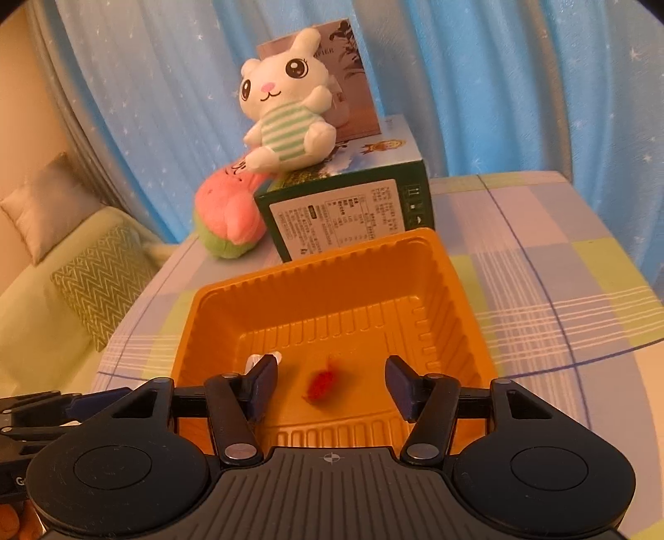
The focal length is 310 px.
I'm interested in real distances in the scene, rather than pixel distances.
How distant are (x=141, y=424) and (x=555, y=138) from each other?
0.646m

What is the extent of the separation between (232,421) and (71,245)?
1.374 m

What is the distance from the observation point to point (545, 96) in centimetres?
36.8

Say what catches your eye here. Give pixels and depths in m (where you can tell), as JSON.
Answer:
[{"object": "cushion", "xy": [99, 287], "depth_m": 0.931}, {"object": "green box", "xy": [343, 217], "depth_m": 0.357}, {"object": "small red snack", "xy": [321, 382], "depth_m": 0.277}, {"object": "white wrapped snack", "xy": [252, 362]}, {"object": "orange plastic tray", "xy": [315, 266], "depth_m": 0.312}]

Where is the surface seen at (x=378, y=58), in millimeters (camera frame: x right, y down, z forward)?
(81, -396, 428)

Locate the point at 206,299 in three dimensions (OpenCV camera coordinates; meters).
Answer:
(-0.143, 0.013, 0.334)

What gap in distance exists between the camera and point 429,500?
0.043 metres

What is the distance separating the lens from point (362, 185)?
329mm

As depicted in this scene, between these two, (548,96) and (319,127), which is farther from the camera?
(548,96)

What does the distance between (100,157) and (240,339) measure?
1.278 metres

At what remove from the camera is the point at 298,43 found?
0.303 metres

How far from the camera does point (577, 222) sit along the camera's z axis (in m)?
0.336

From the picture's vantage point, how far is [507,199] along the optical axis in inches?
16.57

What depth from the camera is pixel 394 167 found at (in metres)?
0.310

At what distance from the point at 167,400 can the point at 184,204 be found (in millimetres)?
1219

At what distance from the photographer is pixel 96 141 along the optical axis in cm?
94.5

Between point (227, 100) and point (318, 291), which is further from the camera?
point (227, 100)

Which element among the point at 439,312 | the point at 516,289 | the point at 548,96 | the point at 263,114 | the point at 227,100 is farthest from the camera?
the point at 227,100
